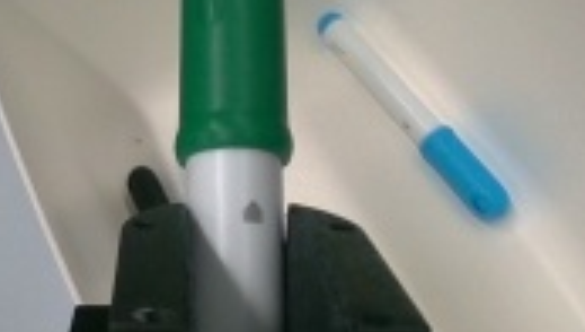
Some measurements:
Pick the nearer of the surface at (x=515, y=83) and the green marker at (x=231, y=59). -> the green marker at (x=231, y=59)
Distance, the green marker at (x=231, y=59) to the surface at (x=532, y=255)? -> about 26.5 cm
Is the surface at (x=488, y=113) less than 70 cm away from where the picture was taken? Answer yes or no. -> yes
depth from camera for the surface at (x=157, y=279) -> about 7.6 cm
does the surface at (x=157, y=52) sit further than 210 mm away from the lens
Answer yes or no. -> yes
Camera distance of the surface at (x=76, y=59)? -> about 33.5 cm
